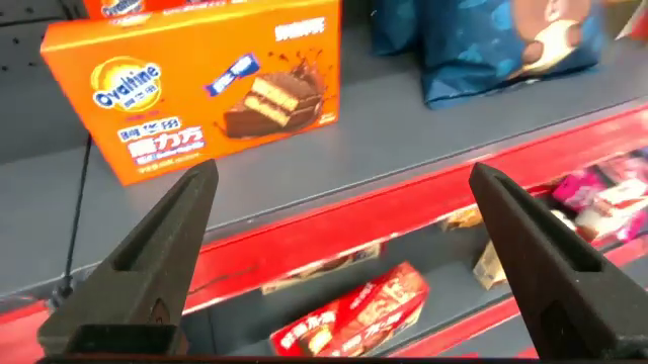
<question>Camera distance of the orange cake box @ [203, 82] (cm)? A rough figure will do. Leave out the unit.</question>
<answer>22</answer>
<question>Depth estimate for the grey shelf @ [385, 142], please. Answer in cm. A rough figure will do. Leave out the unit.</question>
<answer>27</answer>
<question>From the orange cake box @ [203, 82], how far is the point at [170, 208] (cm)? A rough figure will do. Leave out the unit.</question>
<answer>15</answer>
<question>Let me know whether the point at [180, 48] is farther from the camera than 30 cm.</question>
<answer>No</answer>
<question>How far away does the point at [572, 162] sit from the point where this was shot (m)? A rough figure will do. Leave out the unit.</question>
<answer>0.27</answer>
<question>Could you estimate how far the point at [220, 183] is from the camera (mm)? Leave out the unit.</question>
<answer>241</answer>
